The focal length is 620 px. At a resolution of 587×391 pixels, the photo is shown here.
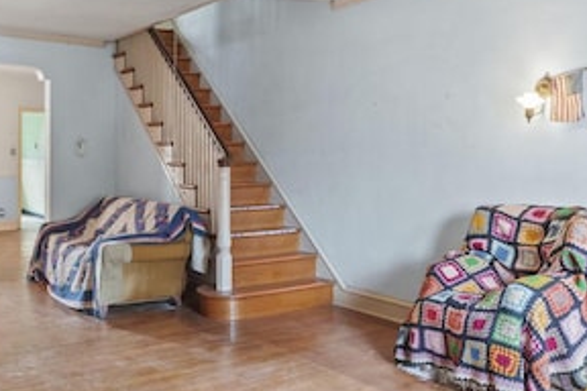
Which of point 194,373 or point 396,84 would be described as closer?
point 194,373

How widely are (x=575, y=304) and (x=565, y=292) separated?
81 millimetres

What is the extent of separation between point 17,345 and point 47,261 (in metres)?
1.77

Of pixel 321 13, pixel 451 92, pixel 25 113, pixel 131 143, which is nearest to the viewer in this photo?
pixel 451 92

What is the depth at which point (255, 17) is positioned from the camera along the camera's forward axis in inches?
246

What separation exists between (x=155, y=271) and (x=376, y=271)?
1781mm

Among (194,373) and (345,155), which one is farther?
(345,155)

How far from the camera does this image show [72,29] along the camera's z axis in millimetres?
6198

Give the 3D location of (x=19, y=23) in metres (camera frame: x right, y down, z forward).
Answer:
(-2.74, -1.73, 5.85)

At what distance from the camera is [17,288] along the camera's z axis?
18.5 feet

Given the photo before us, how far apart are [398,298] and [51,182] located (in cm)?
389

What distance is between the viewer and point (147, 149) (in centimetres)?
648

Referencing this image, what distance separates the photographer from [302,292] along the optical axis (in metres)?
5.36

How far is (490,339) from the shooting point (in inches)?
135

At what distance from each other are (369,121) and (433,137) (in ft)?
1.98

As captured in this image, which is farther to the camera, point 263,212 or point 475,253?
point 263,212

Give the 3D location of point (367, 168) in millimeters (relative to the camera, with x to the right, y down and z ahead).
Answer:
(571, -227, 5167)

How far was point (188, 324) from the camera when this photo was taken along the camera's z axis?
15.5 ft

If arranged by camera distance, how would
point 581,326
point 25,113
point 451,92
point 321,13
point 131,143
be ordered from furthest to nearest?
point 25,113 → point 131,143 → point 321,13 → point 451,92 → point 581,326

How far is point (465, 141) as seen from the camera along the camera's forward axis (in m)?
4.54

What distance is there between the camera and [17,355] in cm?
378

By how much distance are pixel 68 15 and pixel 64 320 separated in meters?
2.84

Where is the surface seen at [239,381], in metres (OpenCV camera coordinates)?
(-0.32, 1.06, 3.57)
